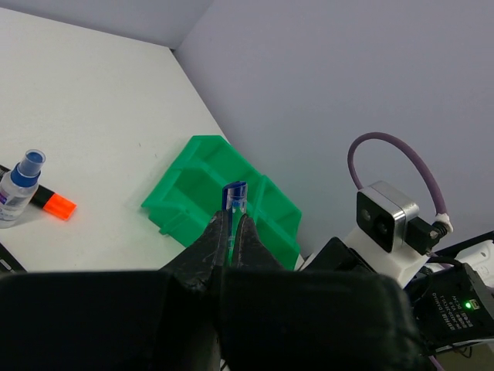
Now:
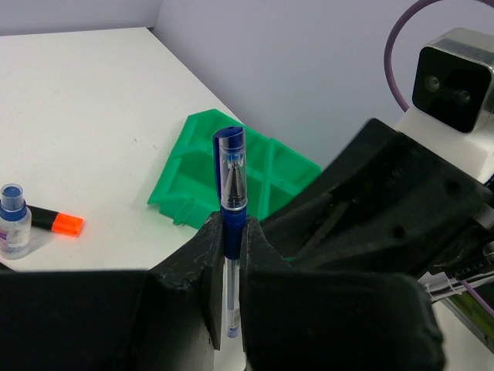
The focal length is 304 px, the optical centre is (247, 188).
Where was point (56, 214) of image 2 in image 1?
[52, 194]
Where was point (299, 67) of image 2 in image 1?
[301, 119]
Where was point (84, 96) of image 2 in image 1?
[101, 91]
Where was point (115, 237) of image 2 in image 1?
[102, 231]
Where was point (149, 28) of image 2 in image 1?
[171, 49]
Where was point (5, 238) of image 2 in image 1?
[3, 202]
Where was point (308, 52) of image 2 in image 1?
[312, 108]
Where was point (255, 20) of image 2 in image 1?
[272, 69]
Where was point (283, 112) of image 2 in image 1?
[277, 155]
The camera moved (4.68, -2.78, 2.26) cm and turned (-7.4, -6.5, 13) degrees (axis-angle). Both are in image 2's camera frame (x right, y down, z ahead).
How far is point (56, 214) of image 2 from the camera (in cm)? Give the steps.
In image 1: (52, 194)
Lens distortion: small
Without the rotation = (52, 194) rotated by (7.4, 6.5, -13) degrees = (99, 193)
Shift in x = 99 - 56 = 43 px
Pixels from centre = 99 - 247 = -148 px
Depth = (focal length · move right - pixels from centre · move ahead) / shift = (304 · 4.68 - (-148) · 2.26) / 43 = (1422.72 - (-334.48)) / 43 = 1757.2 / 43 = 40.9 cm
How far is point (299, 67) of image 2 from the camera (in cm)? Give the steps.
In image 1: (301, 119)
Lens distortion: small
Without the rotation = (301, 119) rotated by (7.4, 6.5, -13) degrees = (317, 59)
Shift in x = 317 - 299 = 18 px
Pixels from centre = 317 - 247 = 70 px
Depth = (focal length · move right - pixels from centre · move ahead) / shift = (304 · 4.68 - 70 · 2.26) / 18 = (1422.72 - 158.2) / 18 = 1264.52 / 18 = 70.3 cm
